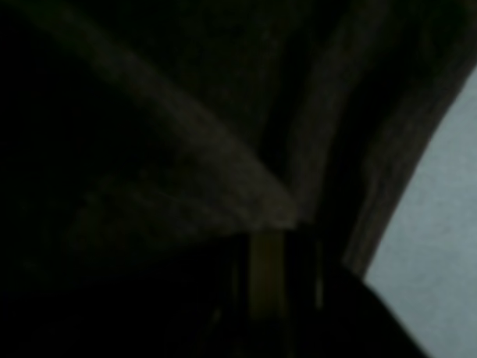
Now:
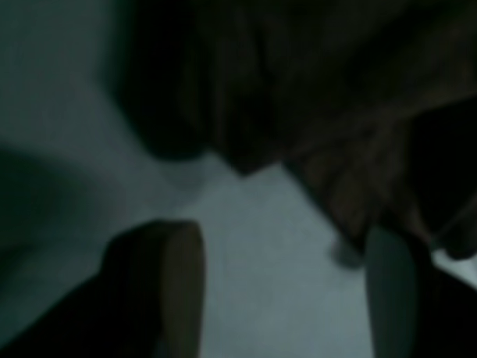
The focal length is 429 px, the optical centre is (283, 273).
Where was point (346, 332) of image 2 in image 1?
out of view
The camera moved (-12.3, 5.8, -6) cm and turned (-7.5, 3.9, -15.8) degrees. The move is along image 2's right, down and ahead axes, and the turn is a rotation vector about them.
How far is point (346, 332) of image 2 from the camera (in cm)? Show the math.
Match in image 1: out of view, so can't triangulate
Estimated depth: about 21.4 cm
